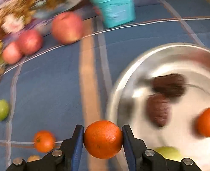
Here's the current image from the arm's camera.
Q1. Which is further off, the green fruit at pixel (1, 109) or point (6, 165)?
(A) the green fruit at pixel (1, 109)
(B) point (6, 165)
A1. A

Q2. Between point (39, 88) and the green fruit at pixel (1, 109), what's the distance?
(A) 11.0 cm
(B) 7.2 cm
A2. A

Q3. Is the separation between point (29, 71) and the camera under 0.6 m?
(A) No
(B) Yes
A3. B

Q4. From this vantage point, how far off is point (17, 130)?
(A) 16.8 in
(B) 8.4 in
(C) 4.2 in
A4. B

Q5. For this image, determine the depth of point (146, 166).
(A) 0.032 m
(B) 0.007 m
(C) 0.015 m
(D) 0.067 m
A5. D

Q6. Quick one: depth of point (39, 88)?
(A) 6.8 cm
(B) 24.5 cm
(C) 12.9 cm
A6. B

